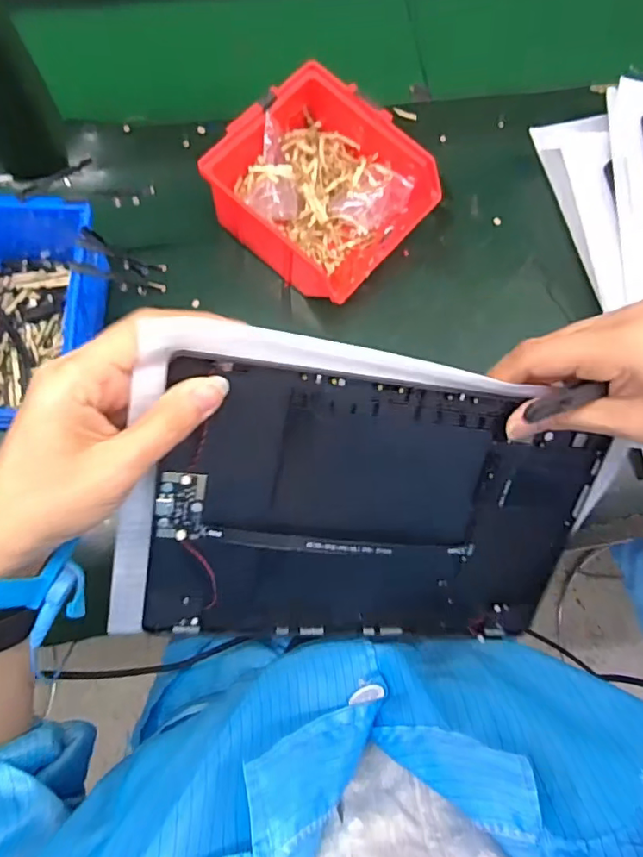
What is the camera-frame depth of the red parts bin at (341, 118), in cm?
40.0
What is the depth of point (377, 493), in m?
0.281
